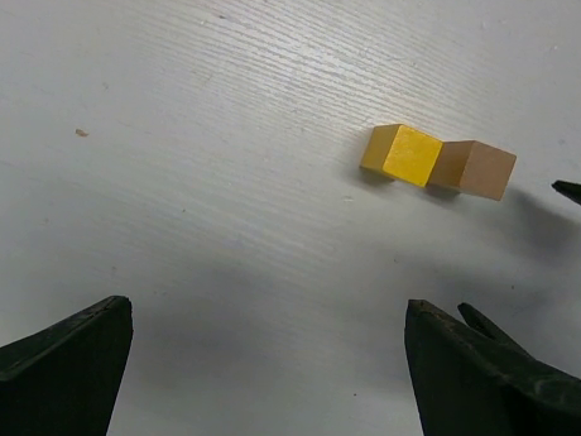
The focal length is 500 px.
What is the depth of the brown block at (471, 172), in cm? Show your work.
Physical span ≈ 2.5 cm
Endpoints: (466, 192), (479, 142)
Apparent span = √((479 - 466)² + (192 - 142)²) = 52 px
Depth = focal length · physical span / apparent span = 500 · 2.5 / 52 = 24.0 cm
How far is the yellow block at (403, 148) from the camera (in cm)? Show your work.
Physical span ≈ 2.5 cm
Endpoints: (393, 177), (410, 128)
Apparent span = √((410 - 393)² + (177 - 128)²) = 52 px
Depth = focal length · physical span / apparent span = 500 · 2.5 / 52 = 24.0 cm
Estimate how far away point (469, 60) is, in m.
0.286
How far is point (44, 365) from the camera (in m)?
0.098
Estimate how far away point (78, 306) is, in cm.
29.9
